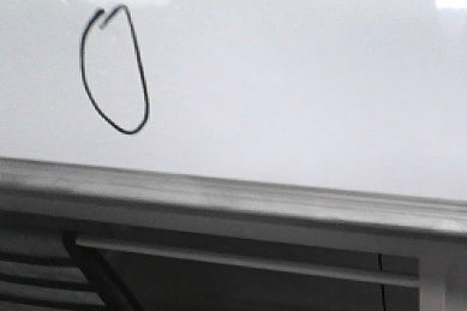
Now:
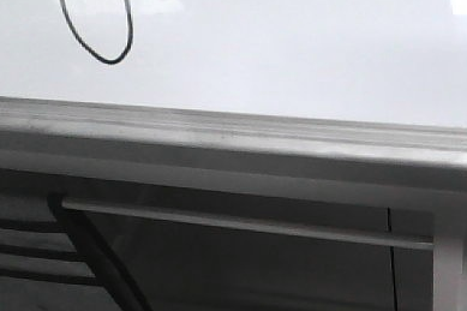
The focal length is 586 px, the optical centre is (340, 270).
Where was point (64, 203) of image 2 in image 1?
[78, 241]
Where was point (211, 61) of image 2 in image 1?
[221, 136]
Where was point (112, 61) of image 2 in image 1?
[130, 132]
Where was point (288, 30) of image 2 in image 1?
[289, 112]
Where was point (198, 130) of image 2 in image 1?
[209, 194]
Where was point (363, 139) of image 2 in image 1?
[355, 205]
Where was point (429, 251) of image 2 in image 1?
[415, 288]
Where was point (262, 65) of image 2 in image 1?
[266, 140]
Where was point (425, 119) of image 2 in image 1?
[410, 189]
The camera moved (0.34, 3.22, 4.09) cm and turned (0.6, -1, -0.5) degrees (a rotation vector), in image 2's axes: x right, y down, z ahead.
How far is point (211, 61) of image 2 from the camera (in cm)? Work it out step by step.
Same point in image 1: (221, 136)
Lens distortion: small
With the camera's turn undone = (221, 136) rotated by (-0.6, 1, 0.5) degrees = (233, 142)
Shift in y = 142 − 61 = 81 px
Pixels from centre = 142 − 270 = -128 px
Depth = (focal length × move down − pixels from centre × move ahead) ÷ shift = (586 × 3.22 − (-128) × 4.09) ÷ 81 = (1886.92 − (-523.52)) ÷ 81 = 2410.44 ÷ 81 = 29.8 cm
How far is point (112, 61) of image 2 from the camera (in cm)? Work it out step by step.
Same point in image 1: (130, 132)
Lens distortion: small
With the camera's turn undone = (130, 132) rotated by (-0.6, 1, 0.5) degrees = (143, 138)
Shift in y = 138 − 61 = 77 px
Pixels from centre = 138 − 270 = -132 px
Depth = (focal length × move down − pixels from centre × move ahead) ÷ shift = (586 × 3.22 − (-132) × 4.09) ÷ 77 = (1886.92 − (-539.88)) ÷ 77 = 2426.8 ÷ 77 = 31.5 cm
